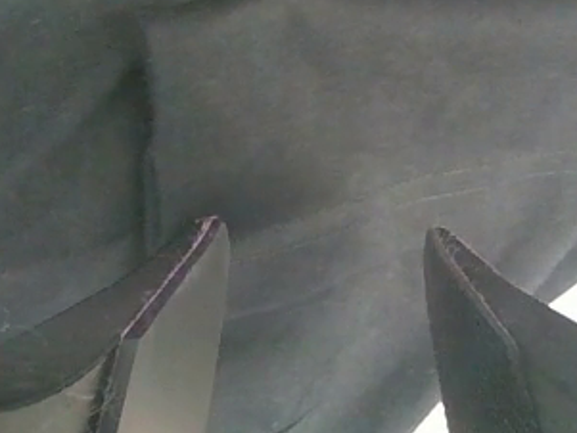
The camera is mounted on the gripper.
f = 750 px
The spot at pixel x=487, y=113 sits 17.4 cm from the camera.
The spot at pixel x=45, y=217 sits 15.3 cm from the camera.
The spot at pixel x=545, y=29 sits 16.4 cm from the camera.
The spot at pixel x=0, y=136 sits 14.0 cm from the camera.
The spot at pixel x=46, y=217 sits 15.3 cm from the camera.
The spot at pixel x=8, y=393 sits 6.9 cm from the camera.
